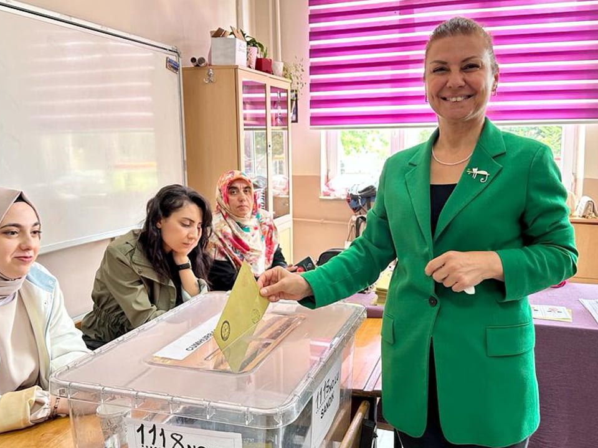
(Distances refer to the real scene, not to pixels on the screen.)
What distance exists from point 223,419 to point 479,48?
78 cm

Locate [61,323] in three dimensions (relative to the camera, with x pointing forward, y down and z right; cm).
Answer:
(153, 28, -67)

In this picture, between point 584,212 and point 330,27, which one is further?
point 330,27

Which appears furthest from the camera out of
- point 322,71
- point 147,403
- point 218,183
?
point 322,71

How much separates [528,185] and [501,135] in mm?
122

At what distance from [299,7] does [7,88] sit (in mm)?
2888

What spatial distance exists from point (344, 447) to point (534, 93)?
3.62m

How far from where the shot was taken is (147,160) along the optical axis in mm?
3048

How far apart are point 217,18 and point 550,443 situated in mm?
3459

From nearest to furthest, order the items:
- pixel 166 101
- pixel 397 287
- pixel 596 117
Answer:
pixel 397 287, pixel 166 101, pixel 596 117

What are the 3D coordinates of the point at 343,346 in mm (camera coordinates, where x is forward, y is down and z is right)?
(1058, 249, 91)

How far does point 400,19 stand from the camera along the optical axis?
4.18 meters

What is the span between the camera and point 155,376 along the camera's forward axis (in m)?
0.88

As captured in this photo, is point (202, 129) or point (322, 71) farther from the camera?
point (322, 71)

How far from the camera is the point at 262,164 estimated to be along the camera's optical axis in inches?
151

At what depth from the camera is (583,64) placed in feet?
12.3

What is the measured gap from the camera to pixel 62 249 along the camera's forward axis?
251 cm

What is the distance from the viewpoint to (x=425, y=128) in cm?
434

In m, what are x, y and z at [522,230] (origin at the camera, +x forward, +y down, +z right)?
(0.97, 0.01, 0.43)

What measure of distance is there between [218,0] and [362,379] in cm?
340

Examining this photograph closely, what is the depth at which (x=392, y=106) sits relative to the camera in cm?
428

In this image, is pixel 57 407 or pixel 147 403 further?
pixel 57 407

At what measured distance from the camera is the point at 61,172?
2.46 m
